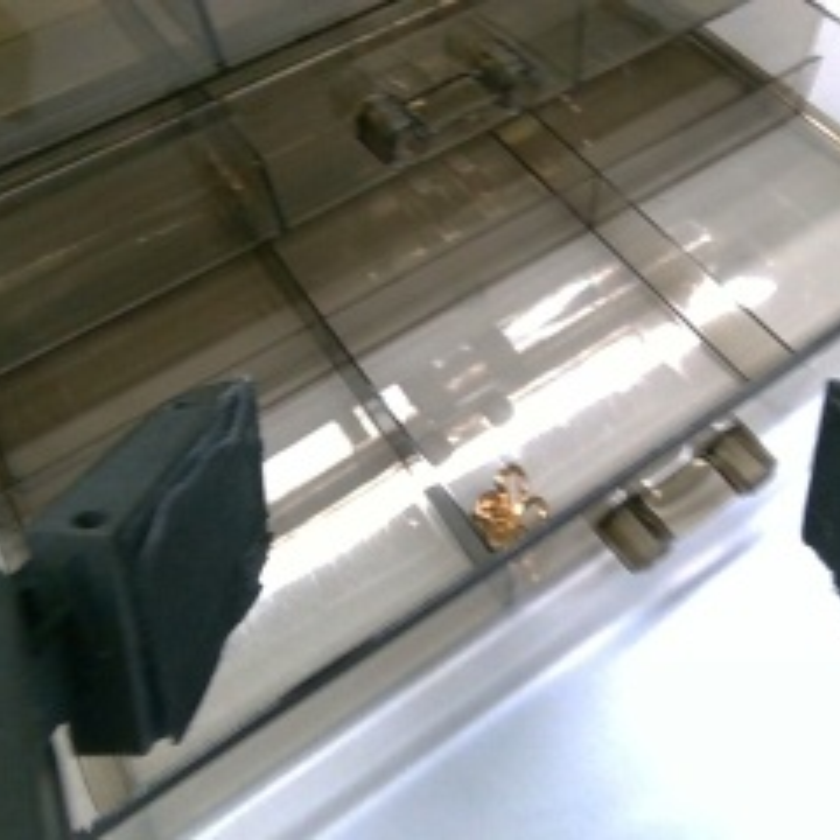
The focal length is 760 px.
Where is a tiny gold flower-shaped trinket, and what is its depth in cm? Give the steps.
Location: (512, 509)
Endpoints: (479, 528), (529, 489)
Span in the image = sqrt((529 - 479)**2 + (528 - 489)**2) = 63 px
Actual span ~ 1.3 cm
Distance = focal length * actual span / span in the image = 760 * 1.3 / 63 = 15.7 cm
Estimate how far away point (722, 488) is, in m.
0.14
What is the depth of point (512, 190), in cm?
20.1
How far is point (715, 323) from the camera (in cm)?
17.7
